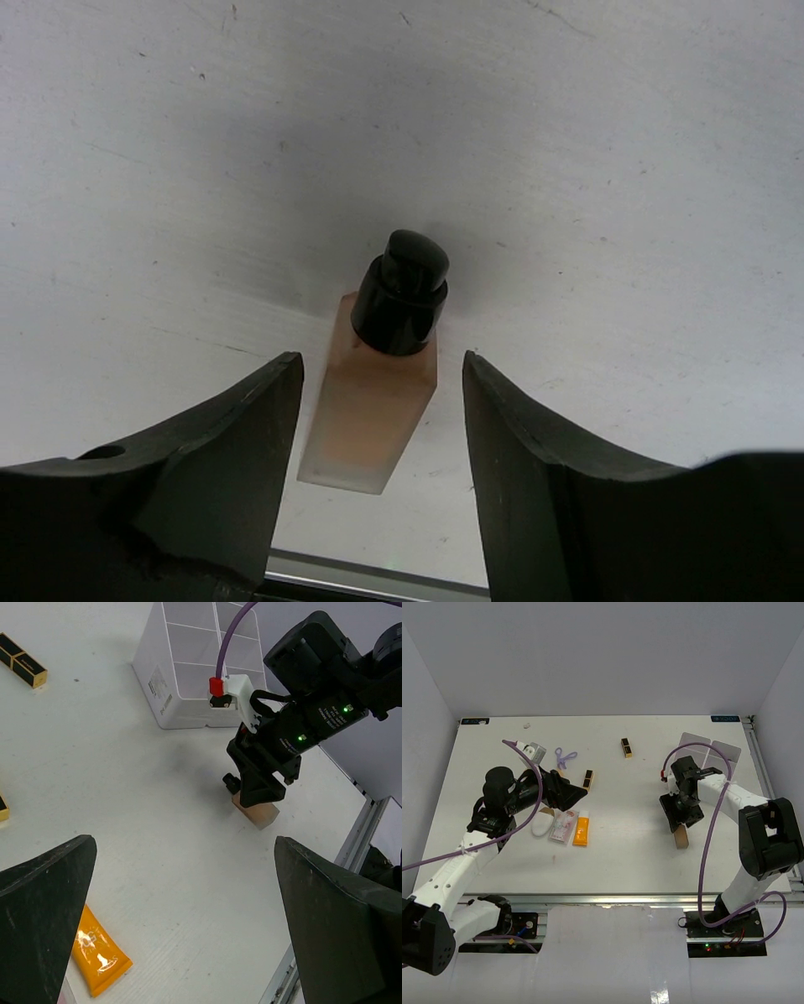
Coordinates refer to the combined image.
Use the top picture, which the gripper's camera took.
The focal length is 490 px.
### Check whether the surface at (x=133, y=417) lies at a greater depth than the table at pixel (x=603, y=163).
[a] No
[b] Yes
[b] Yes

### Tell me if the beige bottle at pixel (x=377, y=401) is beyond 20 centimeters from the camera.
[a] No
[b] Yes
[a] No

